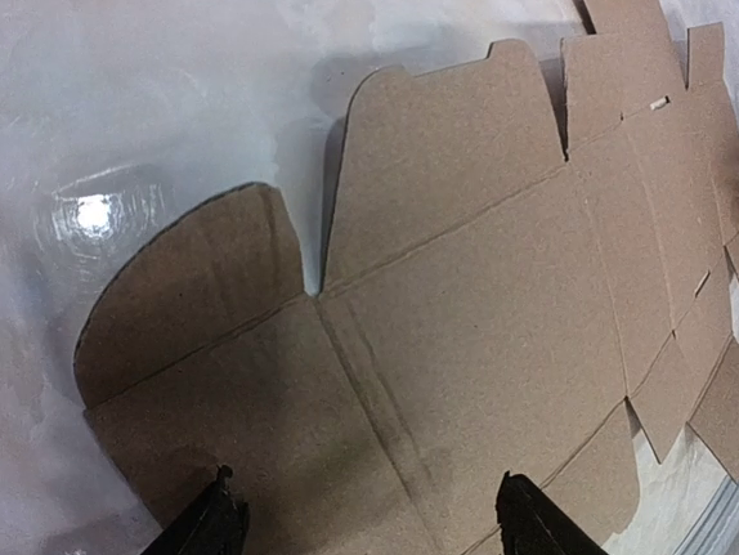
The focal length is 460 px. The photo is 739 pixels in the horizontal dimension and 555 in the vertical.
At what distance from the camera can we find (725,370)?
0.227 m

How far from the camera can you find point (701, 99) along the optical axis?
227 millimetres

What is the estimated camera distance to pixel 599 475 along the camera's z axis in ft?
0.502

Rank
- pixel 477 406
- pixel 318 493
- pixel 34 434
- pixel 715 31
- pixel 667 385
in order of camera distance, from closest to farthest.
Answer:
pixel 34 434
pixel 318 493
pixel 477 406
pixel 667 385
pixel 715 31

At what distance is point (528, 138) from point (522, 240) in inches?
1.26

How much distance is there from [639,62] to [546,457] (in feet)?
0.622

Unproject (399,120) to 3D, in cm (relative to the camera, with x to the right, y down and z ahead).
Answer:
(0.8, -3.9, 10.9)

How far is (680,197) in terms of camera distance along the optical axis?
0.199 meters

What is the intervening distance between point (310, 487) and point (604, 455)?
0.122m

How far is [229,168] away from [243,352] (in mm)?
41

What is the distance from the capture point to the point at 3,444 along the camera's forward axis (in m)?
0.072

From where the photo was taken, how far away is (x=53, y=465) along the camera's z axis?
0.077 meters

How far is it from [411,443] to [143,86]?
0.112m

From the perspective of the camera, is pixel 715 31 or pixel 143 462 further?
pixel 715 31

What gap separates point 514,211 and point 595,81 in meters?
0.071

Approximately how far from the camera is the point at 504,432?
134 mm

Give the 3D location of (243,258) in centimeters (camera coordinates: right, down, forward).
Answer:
(-2.7, -0.4, 9.6)

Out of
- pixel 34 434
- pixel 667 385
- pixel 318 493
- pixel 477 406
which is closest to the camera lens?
pixel 34 434

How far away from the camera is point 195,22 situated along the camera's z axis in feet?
0.303

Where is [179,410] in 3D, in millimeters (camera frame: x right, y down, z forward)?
(-41, 29, 90)

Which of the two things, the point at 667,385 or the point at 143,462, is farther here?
the point at 667,385

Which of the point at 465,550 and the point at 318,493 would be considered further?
the point at 465,550

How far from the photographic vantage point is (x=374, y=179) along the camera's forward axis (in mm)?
108
